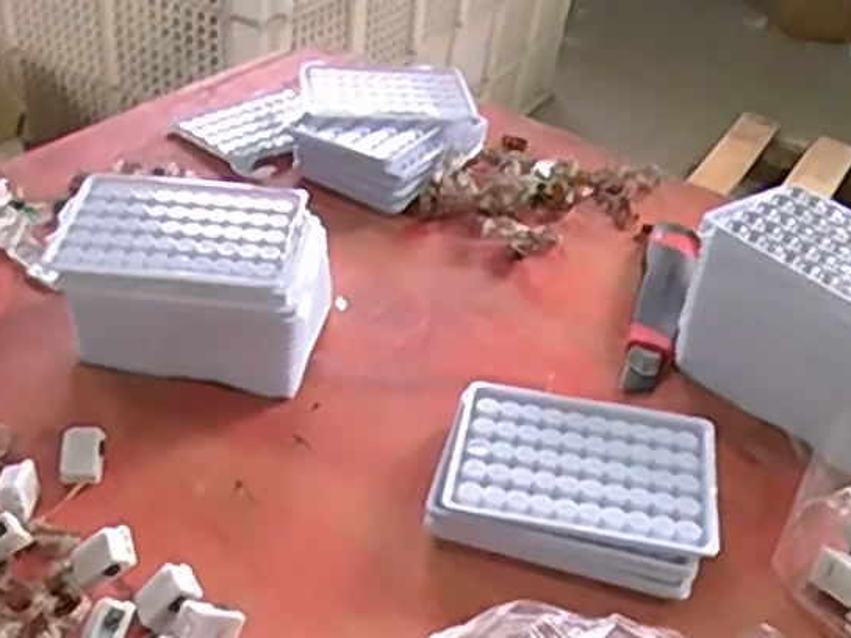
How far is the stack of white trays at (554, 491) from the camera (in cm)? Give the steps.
Opposite edges: (439, 458), (720, 534)
Real size ≈ 14.8 cm
Size in the image = √((720 − 439)² + (534 − 458)²) = 291 px
Focal length ≈ 1050 px
Distance = focal length × real size / size in the image = 1050 × 14.8 / 291 = 53.4 cm
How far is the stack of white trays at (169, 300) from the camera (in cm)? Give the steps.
Opposite edges: (42, 262), (329, 262)
Real size ≈ 16.4 cm
Size in the image = 329 − 42 = 287 px
Distance = focal length × real size / size in the image = 1050 × 16.4 / 287 = 60.0 cm
